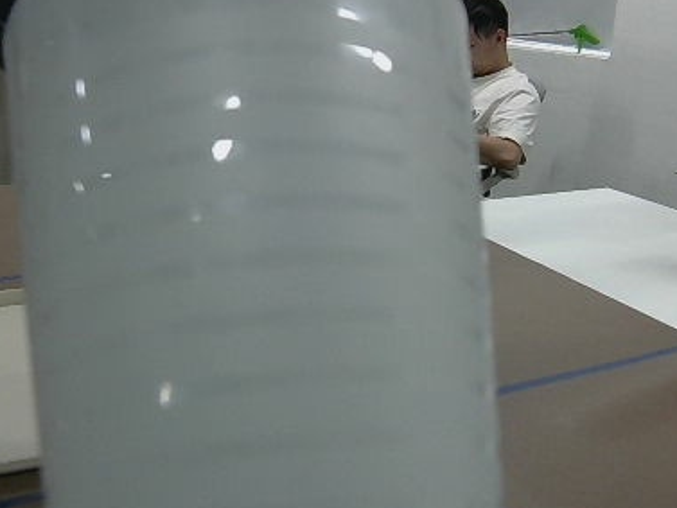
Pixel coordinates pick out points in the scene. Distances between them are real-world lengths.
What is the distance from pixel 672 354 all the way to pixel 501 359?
16.3cm

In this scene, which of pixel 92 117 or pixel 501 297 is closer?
pixel 92 117

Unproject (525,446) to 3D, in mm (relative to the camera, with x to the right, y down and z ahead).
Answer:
(137, 140, 630)

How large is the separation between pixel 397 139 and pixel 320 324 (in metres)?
0.028

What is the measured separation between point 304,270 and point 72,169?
0.035 metres

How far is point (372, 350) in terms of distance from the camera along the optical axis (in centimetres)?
10.3

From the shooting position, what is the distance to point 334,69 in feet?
0.355

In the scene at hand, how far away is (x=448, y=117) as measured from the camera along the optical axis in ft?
0.400

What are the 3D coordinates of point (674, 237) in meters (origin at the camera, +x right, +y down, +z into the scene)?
(0.593, -0.030, 1.499)

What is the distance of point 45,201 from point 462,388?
0.061 m

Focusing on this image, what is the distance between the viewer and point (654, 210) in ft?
5.453

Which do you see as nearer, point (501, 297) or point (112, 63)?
point (112, 63)

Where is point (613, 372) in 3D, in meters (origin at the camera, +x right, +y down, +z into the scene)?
(0.241, 0.103, 0.753)

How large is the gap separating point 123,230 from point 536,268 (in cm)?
93.2

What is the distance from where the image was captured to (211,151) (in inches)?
4.01

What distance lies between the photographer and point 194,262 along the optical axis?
0.327 ft

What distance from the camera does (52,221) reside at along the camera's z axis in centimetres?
11.0

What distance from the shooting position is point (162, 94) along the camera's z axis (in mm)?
104

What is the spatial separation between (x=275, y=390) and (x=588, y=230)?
1.495 metres

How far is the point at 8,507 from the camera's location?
52.8 cm
